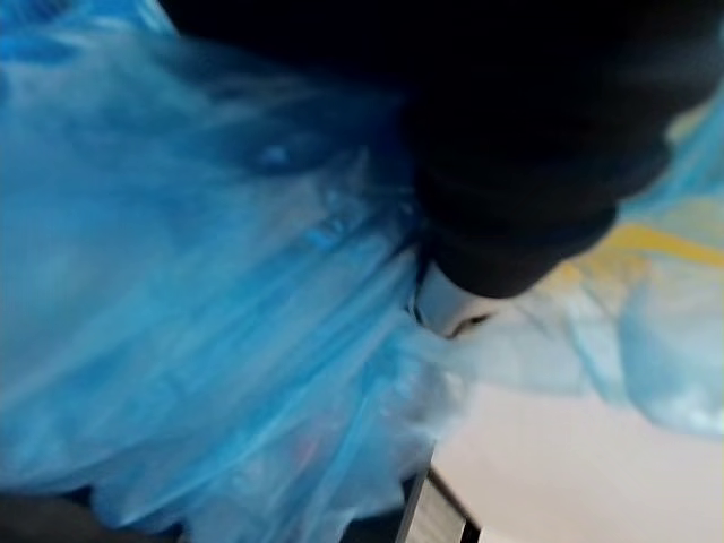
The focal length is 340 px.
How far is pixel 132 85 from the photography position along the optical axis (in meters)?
0.09

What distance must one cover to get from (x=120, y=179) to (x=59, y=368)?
52mm

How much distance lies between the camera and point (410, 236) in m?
0.11

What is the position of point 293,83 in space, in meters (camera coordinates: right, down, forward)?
(-0.020, -0.051, 0.088)

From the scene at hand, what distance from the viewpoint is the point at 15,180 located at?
93 millimetres

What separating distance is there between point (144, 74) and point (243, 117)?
0.03m

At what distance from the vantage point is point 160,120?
0.288 ft

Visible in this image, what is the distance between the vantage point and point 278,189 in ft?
0.31

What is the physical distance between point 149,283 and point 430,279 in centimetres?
8.0

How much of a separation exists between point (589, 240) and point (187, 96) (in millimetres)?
113

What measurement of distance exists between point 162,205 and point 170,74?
0.105ft

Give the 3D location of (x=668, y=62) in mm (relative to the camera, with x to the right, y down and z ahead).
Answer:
(88, -65, 102)

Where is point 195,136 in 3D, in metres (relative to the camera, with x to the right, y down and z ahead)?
(-0.046, -0.037, 0.088)

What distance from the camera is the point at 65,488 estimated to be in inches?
3.45

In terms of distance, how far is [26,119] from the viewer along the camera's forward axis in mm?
88

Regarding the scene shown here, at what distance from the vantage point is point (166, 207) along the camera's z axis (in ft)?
0.29

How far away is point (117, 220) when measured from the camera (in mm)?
85
